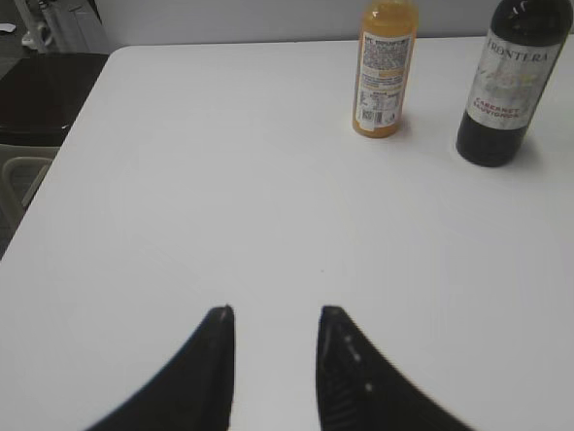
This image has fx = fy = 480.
Q: left/right + up/down from the gripper's centerline to the bottle at <529, 27>
Report lengths in cm. Positive means right and down.
A: [18.5, -7.7]
Q: Depth to the bottle at <529, 27>, please. Report lengths in cm.
A: 34.5
